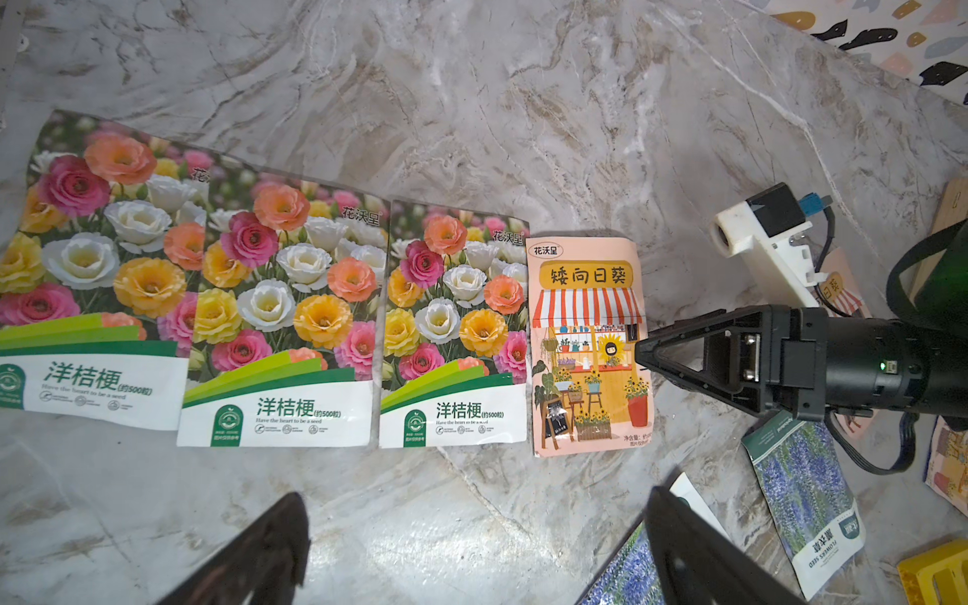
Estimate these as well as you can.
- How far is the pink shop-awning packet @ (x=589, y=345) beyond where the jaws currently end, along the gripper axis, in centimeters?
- 19.1 cm.
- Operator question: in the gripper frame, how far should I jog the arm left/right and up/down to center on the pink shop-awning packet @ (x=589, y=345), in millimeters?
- Right 97 mm, down 68 mm.
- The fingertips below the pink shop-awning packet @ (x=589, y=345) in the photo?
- Yes.
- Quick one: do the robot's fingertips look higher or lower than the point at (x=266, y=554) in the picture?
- Higher.
